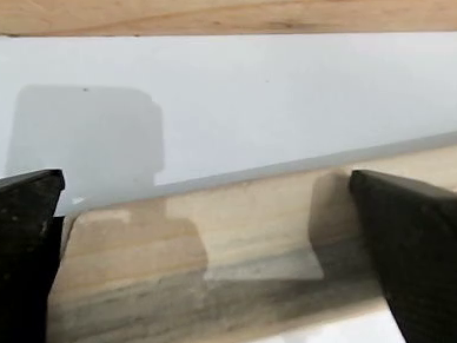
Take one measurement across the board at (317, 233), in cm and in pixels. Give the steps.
Actual size ≈ 3.9 cm
Opposite edges: (302, 174), (340, 317)
Apparent size = sqrt((340 - 302)^2 + (317 - 174)^2) = 148 px
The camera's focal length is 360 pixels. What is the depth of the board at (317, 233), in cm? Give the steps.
Distance from the camera = focal length * actual size / apparent size = 360 * 3.9 / 148 = 9.5 cm
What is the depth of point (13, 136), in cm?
12.1
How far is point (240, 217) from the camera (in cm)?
9.9
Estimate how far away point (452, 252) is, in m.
0.060
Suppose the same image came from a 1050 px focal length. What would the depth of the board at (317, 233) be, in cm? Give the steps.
Distance from the camera = focal length * actual size / apparent size = 1050 * 3.9 / 148 = 27.7 cm
